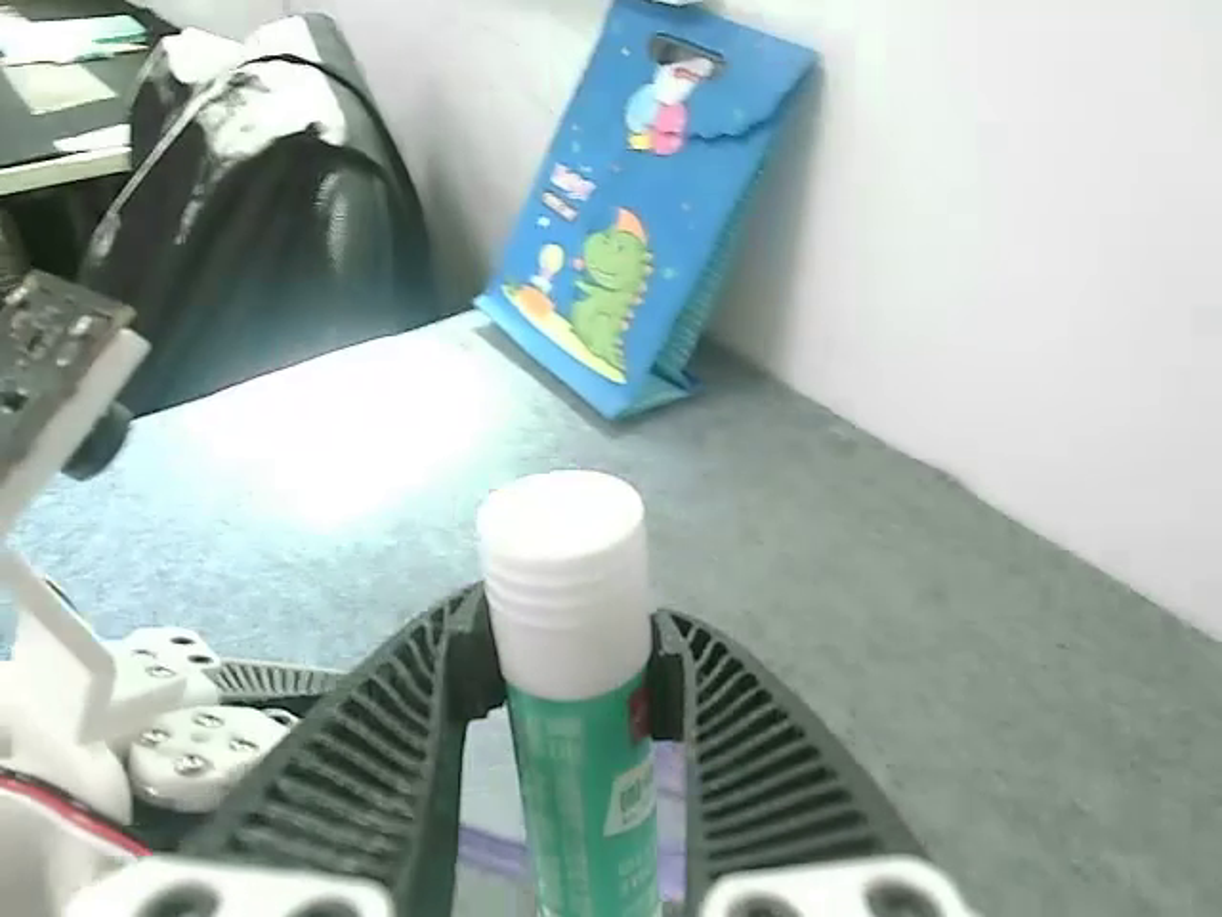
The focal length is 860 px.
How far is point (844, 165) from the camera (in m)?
0.540
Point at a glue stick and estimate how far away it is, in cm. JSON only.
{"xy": [562, 533], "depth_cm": 10.9}
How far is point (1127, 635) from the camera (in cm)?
46.0
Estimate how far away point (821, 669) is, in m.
0.437
